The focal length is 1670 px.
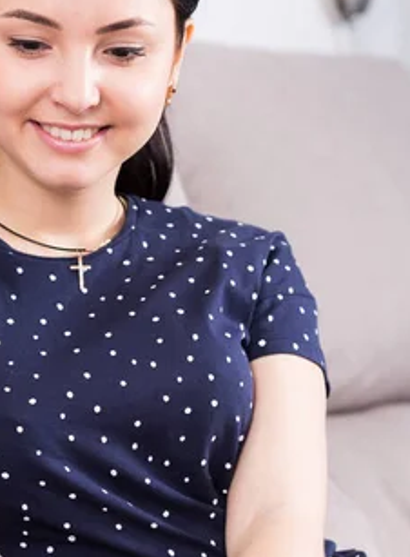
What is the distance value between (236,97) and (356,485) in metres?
0.51

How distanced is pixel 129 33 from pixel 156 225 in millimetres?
188

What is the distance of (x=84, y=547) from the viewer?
1245 mm

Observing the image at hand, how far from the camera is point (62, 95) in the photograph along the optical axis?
4.28 feet

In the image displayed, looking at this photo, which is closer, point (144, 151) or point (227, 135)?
point (144, 151)

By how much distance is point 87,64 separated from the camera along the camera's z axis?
4.32ft

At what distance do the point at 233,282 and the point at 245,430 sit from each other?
134 millimetres

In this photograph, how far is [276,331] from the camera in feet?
4.56

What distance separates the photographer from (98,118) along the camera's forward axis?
4.40ft

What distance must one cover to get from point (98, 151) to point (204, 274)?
13 centimetres

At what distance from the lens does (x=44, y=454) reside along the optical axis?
1.23m

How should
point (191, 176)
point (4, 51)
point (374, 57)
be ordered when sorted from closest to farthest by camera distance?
point (4, 51), point (191, 176), point (374, 57)

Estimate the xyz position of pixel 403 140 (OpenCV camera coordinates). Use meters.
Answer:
(0.26, -0.18, 2.21)

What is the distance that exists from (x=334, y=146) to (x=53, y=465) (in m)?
0.94

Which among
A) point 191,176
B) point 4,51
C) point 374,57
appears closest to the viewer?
point 4,51

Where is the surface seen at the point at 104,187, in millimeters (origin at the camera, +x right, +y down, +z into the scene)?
(-86, -77, 1425)

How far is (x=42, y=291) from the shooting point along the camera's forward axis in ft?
4.36

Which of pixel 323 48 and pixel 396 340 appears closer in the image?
pixel 396 340

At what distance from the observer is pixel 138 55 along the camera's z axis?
53.3 inches

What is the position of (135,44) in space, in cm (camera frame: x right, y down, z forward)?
(-6, -19, 135)

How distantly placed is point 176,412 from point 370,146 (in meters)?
0.93

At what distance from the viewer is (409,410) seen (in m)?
1.99
